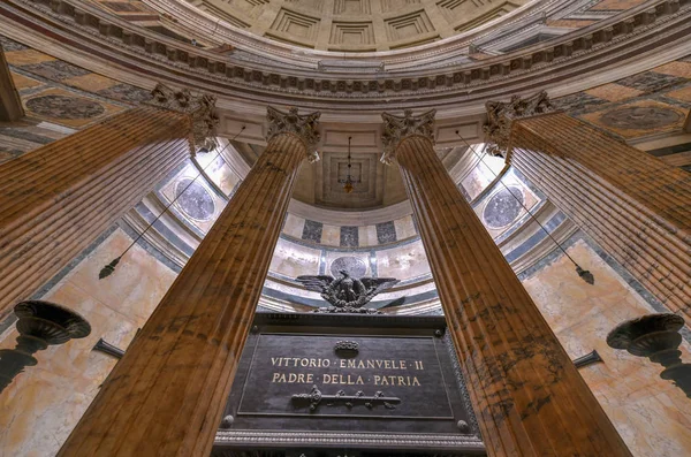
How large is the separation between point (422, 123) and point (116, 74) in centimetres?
645

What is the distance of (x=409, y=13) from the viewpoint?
18.2 meters

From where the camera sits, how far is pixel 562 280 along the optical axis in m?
8.00

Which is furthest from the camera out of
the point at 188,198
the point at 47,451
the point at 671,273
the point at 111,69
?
the point at 188,198

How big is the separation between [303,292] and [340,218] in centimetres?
441

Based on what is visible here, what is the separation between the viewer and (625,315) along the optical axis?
636 centimetres

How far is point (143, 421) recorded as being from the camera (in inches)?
88.1

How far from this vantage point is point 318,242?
44.2 ft

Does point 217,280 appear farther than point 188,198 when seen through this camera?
No

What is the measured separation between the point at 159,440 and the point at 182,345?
0.77m

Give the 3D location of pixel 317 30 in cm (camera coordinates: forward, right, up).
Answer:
(1819, -139, 975)

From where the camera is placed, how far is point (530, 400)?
258 cm

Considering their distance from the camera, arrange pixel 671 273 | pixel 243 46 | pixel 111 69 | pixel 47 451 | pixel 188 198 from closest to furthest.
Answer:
pixel 671 273
pixel 47 451
pixel 111 69
pixel 188 198
pixel 243 46

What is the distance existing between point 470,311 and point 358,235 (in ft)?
34.8

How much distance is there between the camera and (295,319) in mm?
6473

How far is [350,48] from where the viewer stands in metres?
17.3

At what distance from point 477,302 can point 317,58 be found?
1440 centimetres

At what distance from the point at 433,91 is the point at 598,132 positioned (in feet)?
13.9

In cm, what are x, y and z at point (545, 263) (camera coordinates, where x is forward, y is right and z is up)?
(862, 466, -81)

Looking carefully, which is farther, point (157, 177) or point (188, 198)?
point (188, 198)

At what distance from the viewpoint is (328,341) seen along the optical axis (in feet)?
20.0

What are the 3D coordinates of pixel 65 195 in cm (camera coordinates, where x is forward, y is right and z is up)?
(406, -308, 37)

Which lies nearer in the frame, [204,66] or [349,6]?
[204,66]
